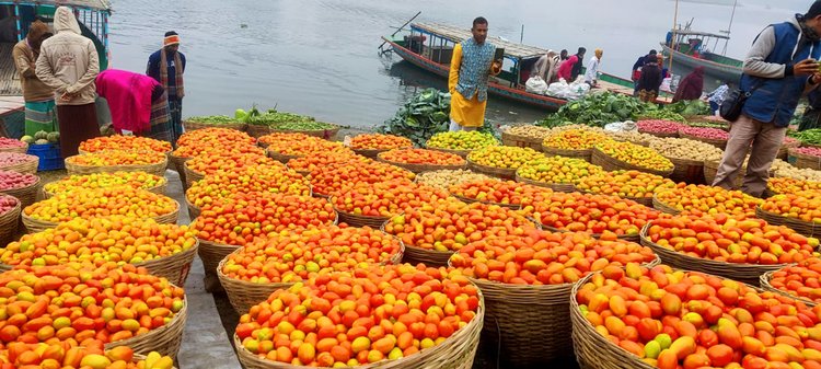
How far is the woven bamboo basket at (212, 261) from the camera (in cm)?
373.0
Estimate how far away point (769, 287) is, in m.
2.826
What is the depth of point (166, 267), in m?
3.359
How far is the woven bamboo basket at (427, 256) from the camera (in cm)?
356.2
